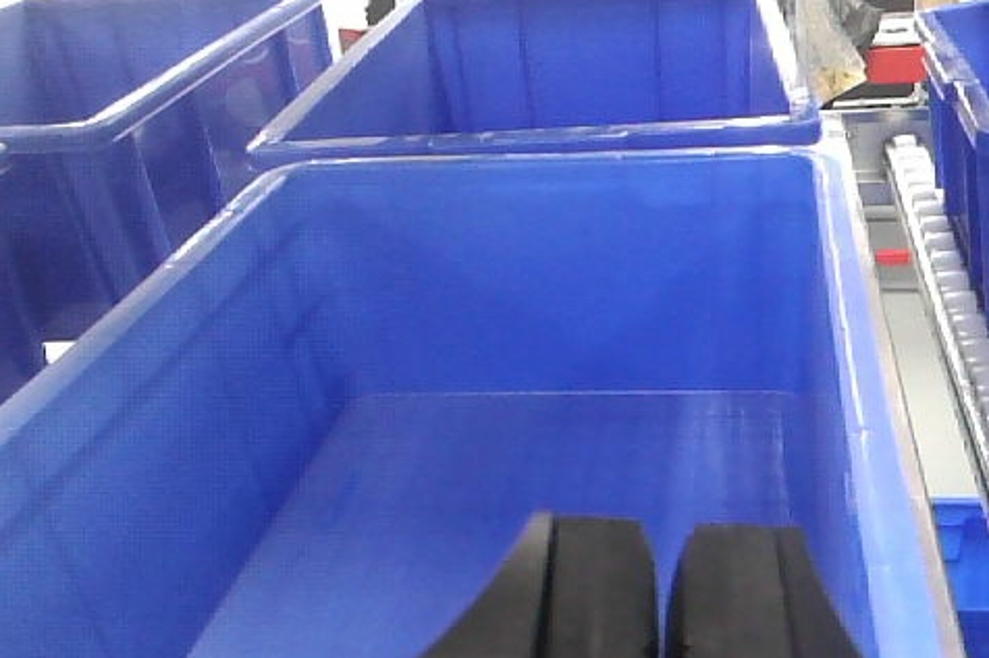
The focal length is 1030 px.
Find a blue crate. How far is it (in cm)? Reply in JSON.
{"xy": [682, 63], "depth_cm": 105.6}
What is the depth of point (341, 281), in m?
0.632
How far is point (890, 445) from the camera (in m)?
0.335
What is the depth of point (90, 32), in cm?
114.5
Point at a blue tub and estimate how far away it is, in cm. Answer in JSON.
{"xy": [275, 472], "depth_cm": 57.5}
